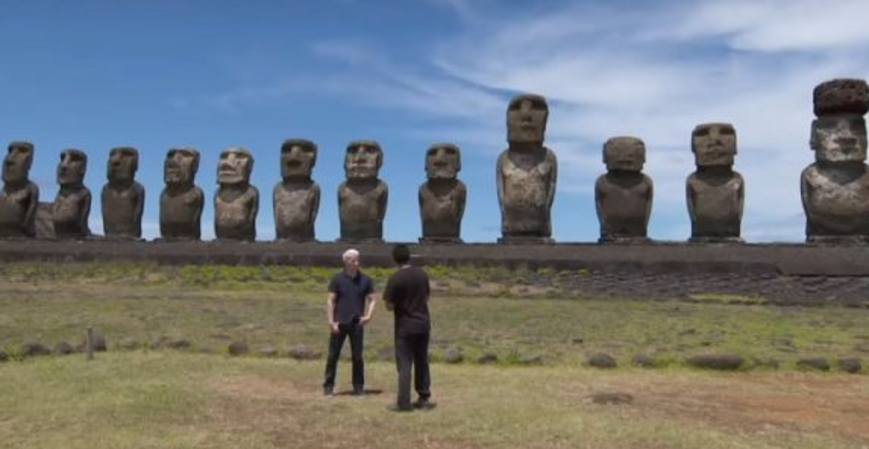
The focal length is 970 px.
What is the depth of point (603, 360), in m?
10.01
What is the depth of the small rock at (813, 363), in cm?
1002.3
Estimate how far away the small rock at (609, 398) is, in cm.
813.3
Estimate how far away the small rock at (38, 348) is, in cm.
1060.9
